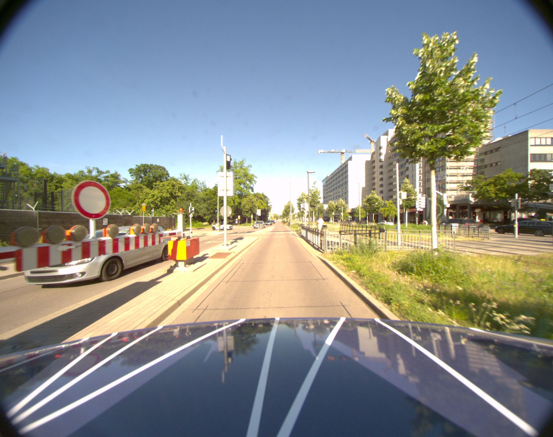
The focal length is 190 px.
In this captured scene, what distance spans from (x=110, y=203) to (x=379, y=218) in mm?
73656

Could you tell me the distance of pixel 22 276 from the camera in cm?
217

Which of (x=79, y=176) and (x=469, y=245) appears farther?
(x=79, y=176)

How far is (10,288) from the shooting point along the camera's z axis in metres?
2.07

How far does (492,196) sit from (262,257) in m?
42.7

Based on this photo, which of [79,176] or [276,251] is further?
[79,176]

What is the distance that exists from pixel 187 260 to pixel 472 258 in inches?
414

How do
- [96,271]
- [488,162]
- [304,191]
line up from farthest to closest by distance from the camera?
[488,162]
[304,191]
[96,271]

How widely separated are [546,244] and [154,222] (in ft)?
114

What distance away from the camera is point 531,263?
265 inches

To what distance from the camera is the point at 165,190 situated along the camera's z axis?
30.1 metres

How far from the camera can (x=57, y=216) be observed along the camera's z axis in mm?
10068

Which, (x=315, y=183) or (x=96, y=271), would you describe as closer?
(x=96, y=271)

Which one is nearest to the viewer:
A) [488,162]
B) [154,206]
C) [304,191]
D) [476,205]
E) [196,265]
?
[196,265]

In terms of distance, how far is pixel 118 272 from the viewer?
5.53 meters

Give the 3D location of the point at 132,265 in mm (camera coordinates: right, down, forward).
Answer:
(-4512, 1407, 6047)

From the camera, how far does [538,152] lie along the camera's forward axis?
140 ft

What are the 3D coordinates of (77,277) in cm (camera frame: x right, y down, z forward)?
(-482, 137, 468)

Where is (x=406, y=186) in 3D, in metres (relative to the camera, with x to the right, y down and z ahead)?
(16.67, -4.44, 25.15)

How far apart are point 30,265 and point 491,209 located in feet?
229

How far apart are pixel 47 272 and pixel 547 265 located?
1283 centimetres

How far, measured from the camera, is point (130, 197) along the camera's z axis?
108ft

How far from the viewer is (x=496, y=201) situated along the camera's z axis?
3562cm
